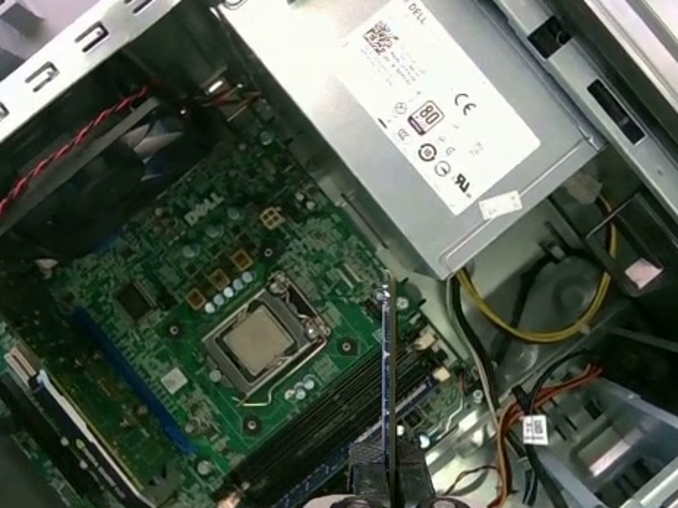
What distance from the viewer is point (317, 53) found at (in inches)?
8.52

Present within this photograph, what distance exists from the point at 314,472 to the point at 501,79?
24.8 cm

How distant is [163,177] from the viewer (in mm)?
298

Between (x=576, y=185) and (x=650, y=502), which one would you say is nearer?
(x=650, y=502)

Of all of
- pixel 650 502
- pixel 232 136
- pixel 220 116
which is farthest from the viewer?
pixel 232 136

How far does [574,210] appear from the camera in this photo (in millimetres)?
336

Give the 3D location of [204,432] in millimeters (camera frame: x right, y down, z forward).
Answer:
(-82, 108, 356)

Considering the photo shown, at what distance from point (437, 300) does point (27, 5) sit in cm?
31.6

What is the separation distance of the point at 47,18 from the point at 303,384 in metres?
0.28

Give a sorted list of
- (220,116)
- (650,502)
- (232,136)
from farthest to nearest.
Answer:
(232,136), (220,116), (650,502)

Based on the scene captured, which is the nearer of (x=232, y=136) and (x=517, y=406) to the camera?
(x=517, y=406)

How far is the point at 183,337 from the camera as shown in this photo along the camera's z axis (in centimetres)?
35.8

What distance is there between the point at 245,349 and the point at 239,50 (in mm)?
179

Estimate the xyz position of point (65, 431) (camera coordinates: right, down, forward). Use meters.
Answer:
(-0.135, 0.088, 0.290)

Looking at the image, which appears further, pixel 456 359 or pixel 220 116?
pixel 456 359

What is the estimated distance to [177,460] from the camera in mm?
345

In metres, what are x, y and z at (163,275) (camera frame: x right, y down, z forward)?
(-0.107, 0.013, 0.359)

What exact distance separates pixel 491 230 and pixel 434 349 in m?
0.15

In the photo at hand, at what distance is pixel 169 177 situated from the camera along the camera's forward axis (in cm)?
30.3

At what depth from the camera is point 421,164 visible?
21.5cm

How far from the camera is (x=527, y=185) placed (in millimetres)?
214

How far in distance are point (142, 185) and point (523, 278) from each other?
0.759 feet

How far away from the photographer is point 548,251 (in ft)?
1.19
